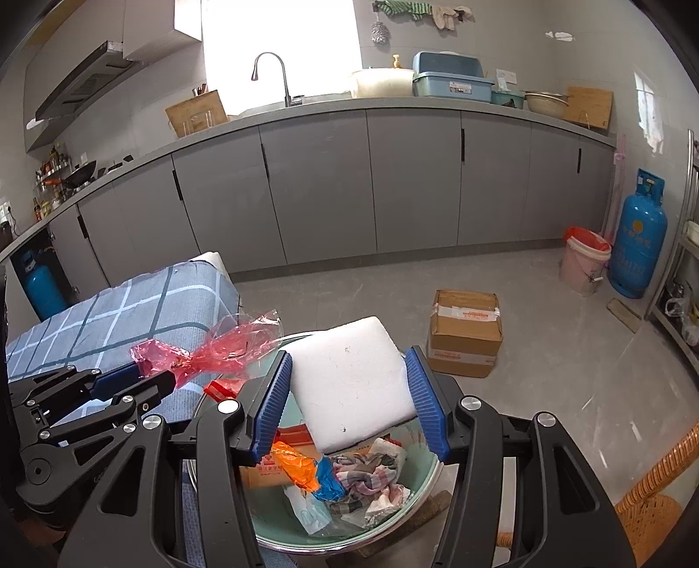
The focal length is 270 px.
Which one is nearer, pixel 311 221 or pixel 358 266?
pixel 311 221

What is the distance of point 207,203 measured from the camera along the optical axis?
1042mm

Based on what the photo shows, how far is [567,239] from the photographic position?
91.0 centimetres

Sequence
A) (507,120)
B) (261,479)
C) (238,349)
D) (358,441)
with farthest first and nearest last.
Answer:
1. (507,120)
2. (261,479)
3. (238,349)
4. (358,441)

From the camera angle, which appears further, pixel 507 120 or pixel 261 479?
pixel 507 120

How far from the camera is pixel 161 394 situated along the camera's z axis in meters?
0.135

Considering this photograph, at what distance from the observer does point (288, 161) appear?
0.977 metres

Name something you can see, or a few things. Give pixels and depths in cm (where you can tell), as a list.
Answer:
- cardboard box (466, 331): 67.6 cm
- white foam block (354, 381): 11.4 cm
- pink bucket (585, 261)
- wrapper (218, 347): 15.5 cm

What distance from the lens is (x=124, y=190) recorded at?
93.6 cm

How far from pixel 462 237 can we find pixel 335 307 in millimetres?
697

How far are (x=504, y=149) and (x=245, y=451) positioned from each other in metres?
1.343

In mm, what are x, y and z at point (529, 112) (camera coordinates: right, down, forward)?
(845, -799, 826)

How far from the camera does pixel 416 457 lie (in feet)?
0.722

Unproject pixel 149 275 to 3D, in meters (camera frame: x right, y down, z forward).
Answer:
(-0.391, -0.023, 0.434)

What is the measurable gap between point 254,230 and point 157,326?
89.3 cm

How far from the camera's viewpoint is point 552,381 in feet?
2.142

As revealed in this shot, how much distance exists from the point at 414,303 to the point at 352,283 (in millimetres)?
299

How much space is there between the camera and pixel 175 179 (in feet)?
3.139
